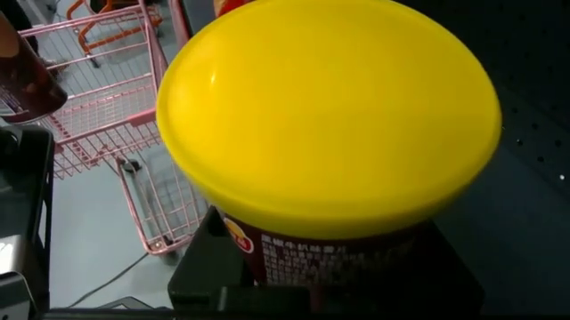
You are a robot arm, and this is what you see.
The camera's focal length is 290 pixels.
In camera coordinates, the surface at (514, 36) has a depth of 28.9 cm.
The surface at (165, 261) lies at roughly 114.8 cm from the camera.
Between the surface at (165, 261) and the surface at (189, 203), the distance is 25.6 cm.
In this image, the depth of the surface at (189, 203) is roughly 128.3 cm.
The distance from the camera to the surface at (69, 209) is 137.0 cm.
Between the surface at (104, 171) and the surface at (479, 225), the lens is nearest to the surface at (479, 225).
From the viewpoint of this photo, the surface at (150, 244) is 116.3 cm away.
